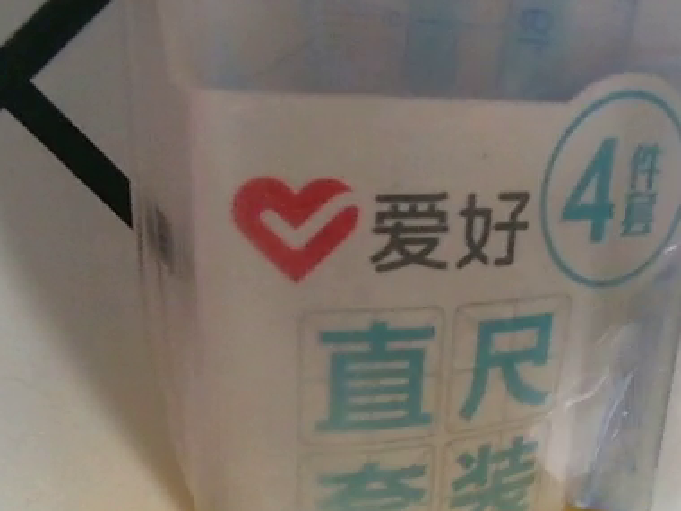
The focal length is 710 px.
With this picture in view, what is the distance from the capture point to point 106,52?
0.075 metres

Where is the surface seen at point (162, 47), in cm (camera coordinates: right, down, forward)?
(-1.6, -1.9, 6.6)

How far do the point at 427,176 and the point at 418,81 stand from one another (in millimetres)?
11

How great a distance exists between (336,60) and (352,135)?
10mm

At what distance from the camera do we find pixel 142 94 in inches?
2.82

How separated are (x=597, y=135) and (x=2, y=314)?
6.8 centimetres

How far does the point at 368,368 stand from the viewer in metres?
0.064

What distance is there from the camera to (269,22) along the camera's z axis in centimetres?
6.4

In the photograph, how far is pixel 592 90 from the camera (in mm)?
65

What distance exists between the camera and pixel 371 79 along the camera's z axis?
0.066 meters

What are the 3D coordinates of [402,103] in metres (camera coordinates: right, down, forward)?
(0.005, -0.012, 0.059)

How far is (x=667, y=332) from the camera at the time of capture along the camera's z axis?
0.279 feet

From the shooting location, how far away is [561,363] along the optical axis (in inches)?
2.88

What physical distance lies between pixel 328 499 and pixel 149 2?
1.97 inches

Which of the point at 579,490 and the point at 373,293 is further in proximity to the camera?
the point at 579,490

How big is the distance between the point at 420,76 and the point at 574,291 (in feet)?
0.086

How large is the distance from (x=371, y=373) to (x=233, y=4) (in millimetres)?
35

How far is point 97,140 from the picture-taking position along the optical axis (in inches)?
3.04

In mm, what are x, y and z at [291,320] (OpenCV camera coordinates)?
(-4, 6, 62)

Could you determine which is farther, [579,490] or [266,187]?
[579,490]
